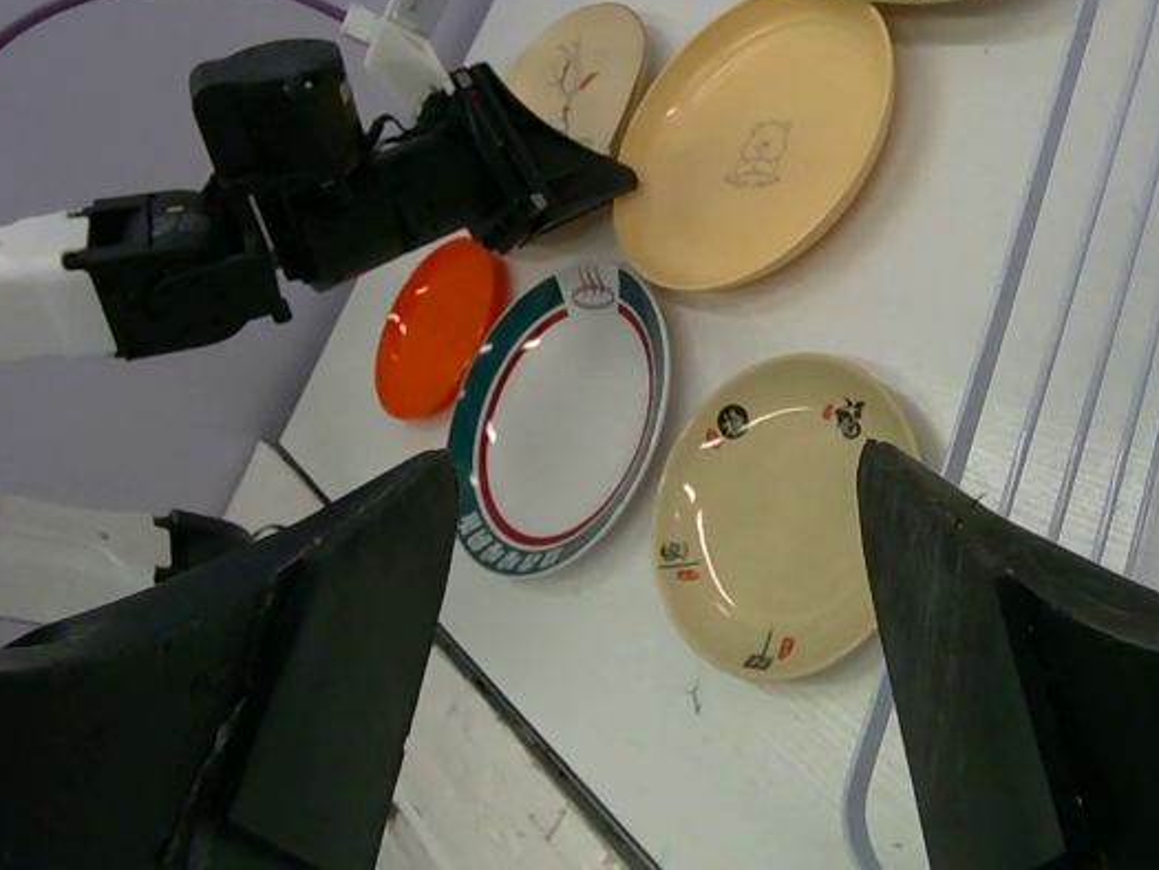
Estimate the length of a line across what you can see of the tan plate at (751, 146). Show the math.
Real size ≈ 19.9 cm
Edges: (631, 262), (878, 16)
Size in pixels = √((878 − 631)² + (262 − 16)²) = 349 px
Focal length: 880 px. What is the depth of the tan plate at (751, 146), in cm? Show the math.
Distance from the camera = focal length × real size ÷ size in pixels = 880 × 19.9 ÷ 349 = 50.2 cm
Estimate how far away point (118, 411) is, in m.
0.761
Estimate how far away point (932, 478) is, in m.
0.119
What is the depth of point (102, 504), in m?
0.772
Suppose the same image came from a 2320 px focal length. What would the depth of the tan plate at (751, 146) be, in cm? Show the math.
Distance from the camera = focal length × real size ÷ size in pixels = 2320 × 19.9 ÷ 349 = 132.3 cm
